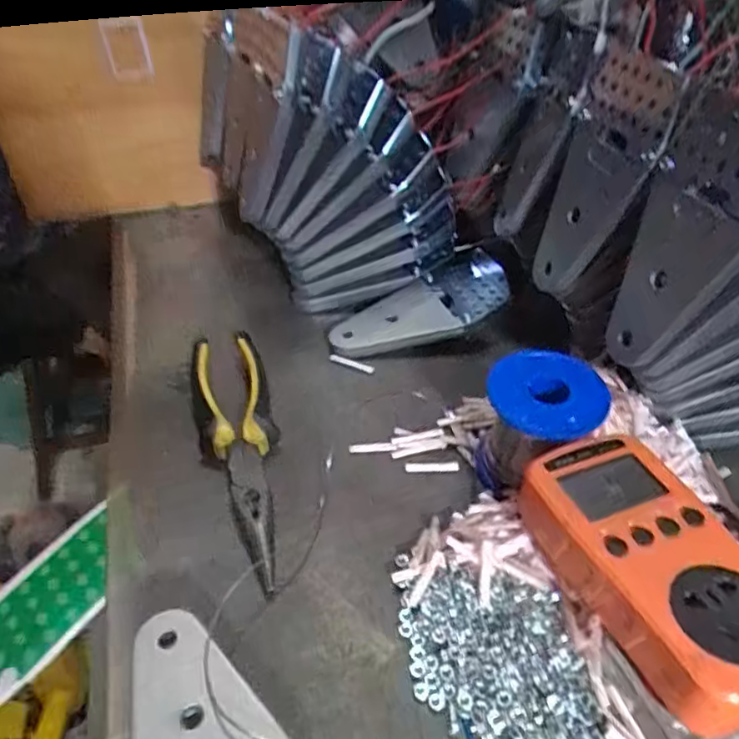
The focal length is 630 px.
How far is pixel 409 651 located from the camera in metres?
0.293

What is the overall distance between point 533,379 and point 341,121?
0.202m

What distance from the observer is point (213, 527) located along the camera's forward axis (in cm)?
34.0

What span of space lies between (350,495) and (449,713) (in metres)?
0.128

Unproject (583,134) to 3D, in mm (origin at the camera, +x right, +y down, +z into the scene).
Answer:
(119, -131, 352)

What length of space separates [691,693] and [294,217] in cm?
34.7

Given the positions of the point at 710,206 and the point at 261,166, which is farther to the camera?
the point at 261,166

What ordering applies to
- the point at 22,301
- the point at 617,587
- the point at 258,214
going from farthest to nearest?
the point at 22,301 → the point at 258,214 → the point at 617,587

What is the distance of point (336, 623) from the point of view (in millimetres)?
304

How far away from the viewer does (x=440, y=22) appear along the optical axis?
0.399m

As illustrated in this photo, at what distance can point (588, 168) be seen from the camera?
13.67 inches

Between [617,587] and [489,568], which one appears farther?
[489,568]

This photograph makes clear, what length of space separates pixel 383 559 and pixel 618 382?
0.179 m

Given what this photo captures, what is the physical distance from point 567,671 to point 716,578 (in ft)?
0.243

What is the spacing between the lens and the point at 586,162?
1.146 ft

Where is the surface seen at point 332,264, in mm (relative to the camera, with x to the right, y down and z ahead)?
(-28, -79, 478)

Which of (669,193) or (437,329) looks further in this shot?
(437,329)

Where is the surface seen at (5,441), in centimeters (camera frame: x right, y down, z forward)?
(-95.1, 18.8, 164.9)

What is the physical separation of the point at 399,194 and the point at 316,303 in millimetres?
111

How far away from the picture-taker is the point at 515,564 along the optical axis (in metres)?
0.307

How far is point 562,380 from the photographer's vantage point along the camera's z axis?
335 mm

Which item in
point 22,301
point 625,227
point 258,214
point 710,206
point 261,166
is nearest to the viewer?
point 710,206

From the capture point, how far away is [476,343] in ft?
1.482
